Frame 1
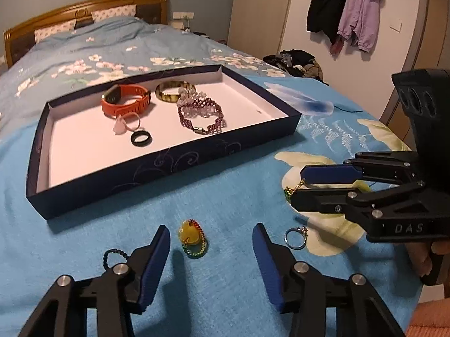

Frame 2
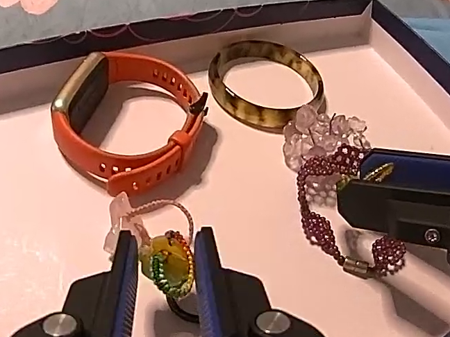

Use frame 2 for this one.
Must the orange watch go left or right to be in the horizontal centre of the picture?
Right.
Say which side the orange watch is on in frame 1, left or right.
Left.
